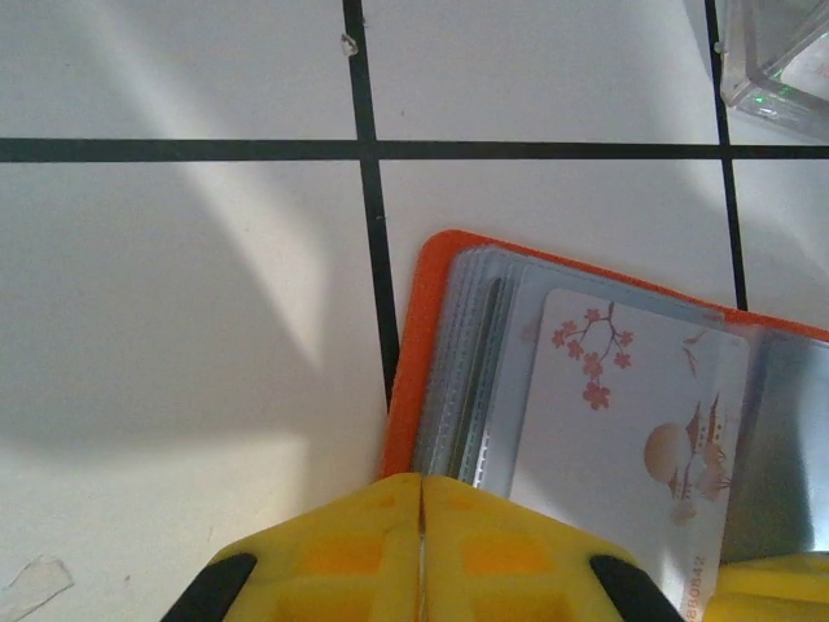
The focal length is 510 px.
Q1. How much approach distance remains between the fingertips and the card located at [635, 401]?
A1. 1.9 cm.

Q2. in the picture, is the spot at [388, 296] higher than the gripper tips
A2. Yes.

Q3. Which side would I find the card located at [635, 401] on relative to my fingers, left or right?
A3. Right.

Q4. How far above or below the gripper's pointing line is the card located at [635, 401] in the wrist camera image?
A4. 0.9 cm up.

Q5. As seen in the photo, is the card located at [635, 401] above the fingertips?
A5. Yes.

